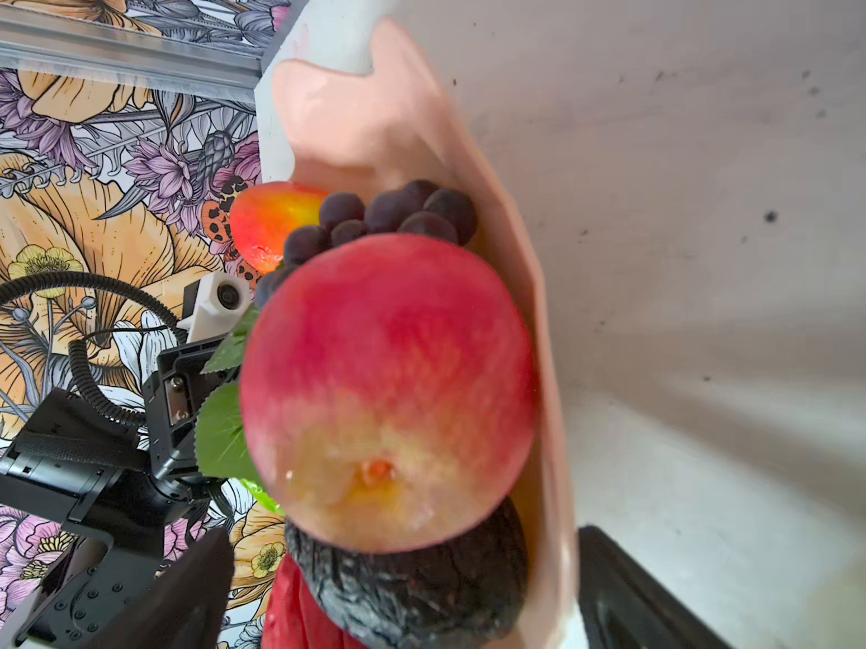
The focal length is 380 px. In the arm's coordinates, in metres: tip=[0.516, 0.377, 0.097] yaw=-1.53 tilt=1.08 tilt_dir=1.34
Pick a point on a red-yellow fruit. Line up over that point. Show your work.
Red-yellow fruit: pixel (273, 207)
Spot straight below the gripper: (584, 462)
Offset right in the image ≈ -0.118 m
Offset up in the image ≈ 0.084 m
Image right, in the arm's axes = (cos(yaw), sin(yaw)) = (cos(-1.53), sin(-1.53)) = (0.041, -0.999)
Image up, in the arm's axes = (-sin(yaw), cos(yaw)) = (0.999, 0.041)
Move = offset right * image right + offset up * image up = -0.118 * (0.041, -0.999) + 0.084 * (0.999, 0.041) = (0.079, 0.121) m
Target = tip + move = (0.516, 0.377) + (0.079, 0.121) = (0.595, 0.498) m
Distance to move = sqrt(0.079^2 + 0.121^2) = 0.145 m
Lined up already (within 0.02 m)? 0.145 >= 0.02, so no
